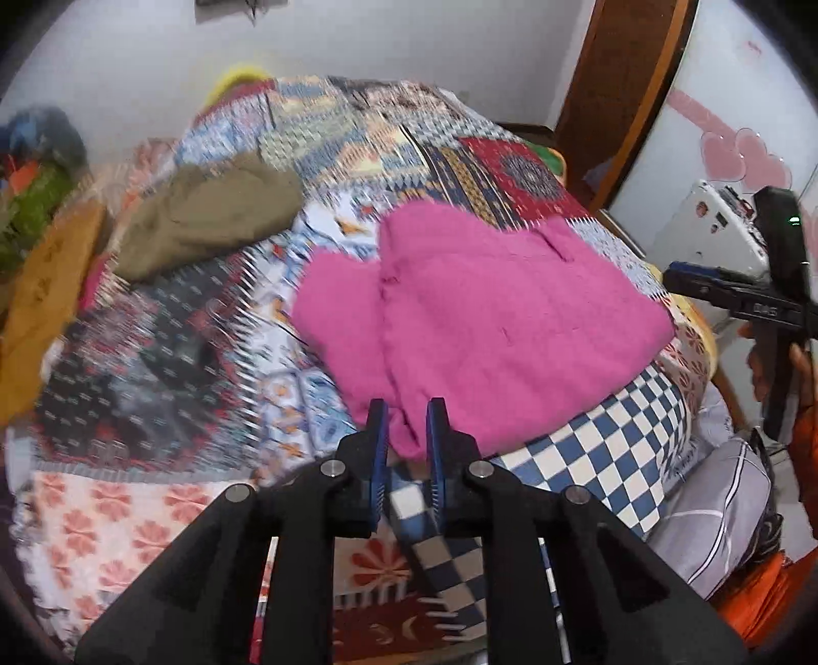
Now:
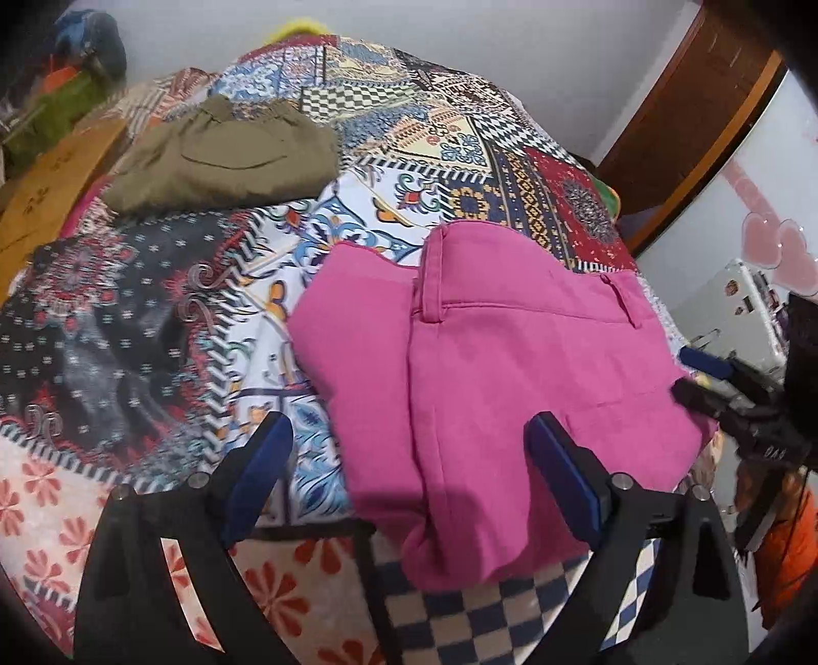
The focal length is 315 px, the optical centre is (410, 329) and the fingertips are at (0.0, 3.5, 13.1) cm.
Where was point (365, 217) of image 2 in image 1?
[332, 234]
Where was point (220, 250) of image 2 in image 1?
[226, 287]
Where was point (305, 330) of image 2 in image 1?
[301, 319]
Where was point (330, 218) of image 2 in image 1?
[306, 243]
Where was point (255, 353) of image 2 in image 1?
[271, 353]
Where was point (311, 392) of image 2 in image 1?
[316, 365]
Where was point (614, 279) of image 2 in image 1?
[542, 227]
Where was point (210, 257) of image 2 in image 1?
[220, 293]
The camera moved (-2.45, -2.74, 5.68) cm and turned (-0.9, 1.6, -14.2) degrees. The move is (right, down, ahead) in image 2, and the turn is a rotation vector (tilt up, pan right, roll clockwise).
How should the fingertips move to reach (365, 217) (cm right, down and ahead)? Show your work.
Same point in image 1: (332, 234)
Lens distortion: too large to triangulate
Estimated depth ~ 24.5 cm
Right of the camera ~ -3.7 cm
Down from the camera ~ -9.2 cm
From the fingertips = (right, down, depth) - fingertips = (-3.7, -9.2, 24.5) - (0.0, 3.5, 13.1) = (-3.7, -12.7, 11.4) cm
Would the fingertips close on that exact spot? no
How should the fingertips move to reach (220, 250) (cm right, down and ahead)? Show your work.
Same point in image 1: (226, 287)
Lens distortion: too large to triangulate
Estimated depth ~ 19.5 cm
Right of the camera ~ -14.0 cm
Down from the camera ~ -5.8 cm
From the fingertips = (right, down, depth) - fingertips = (-14.0, -5.8, 19.5) - (0.0, 3.5, 13.1) = (-14.0, -9.3, 6.4) cm
Would the fingertips close on that exact spot? no
